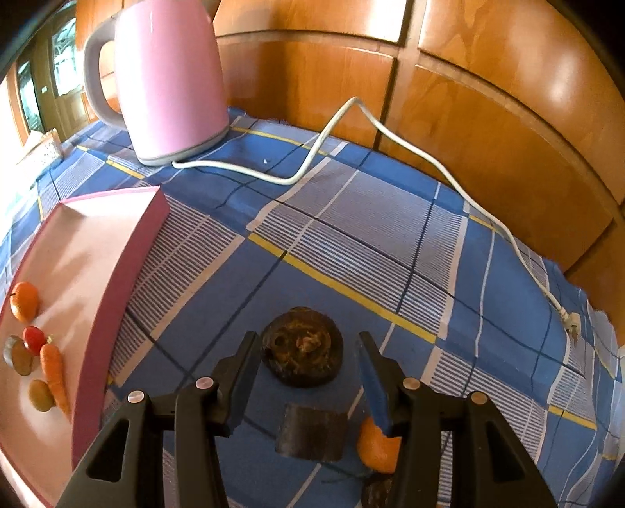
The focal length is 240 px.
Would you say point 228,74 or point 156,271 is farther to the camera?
point 228,74

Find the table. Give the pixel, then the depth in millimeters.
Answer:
(351, 235), 200 millimeters

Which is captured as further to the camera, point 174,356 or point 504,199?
point 504,199

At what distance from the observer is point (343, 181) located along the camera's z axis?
240 mm

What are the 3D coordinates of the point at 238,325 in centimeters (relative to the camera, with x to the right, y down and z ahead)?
(-4.4, 3.4, 14.9)

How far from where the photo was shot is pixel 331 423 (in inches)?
3.83

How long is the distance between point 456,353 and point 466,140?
9.98 inches

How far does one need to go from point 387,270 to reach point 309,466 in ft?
0.497

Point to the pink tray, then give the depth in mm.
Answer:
(117, 274), 127 mm

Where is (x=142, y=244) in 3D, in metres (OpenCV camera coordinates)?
(-0.130, -0.022, 0.158)

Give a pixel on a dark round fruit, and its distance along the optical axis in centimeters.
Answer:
(301, 347), 12.3 centimeters

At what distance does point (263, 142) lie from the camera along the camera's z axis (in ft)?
0.907

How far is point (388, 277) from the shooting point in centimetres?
18.0

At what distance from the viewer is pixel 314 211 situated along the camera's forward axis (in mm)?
210

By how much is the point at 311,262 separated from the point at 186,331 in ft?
0.339

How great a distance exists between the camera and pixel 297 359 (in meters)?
0.121

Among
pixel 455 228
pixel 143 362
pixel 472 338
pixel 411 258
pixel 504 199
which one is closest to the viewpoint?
pixel 143 362

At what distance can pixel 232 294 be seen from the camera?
0.524 ft

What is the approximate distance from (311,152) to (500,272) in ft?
0.713

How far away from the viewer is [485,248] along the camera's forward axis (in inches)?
7.76
